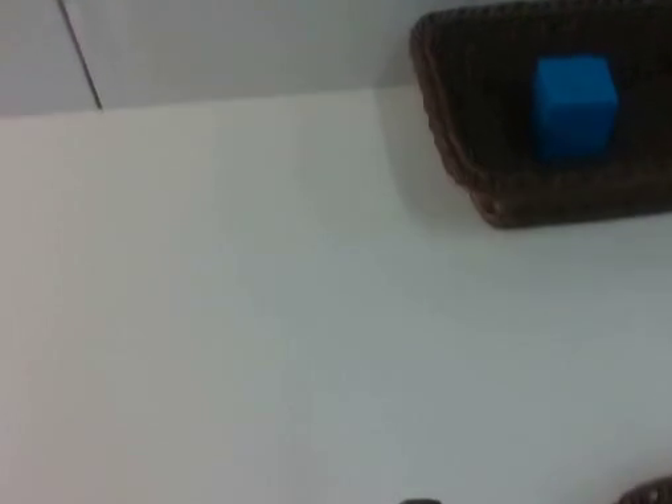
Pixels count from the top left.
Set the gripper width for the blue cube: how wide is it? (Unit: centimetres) 5.8 cm.
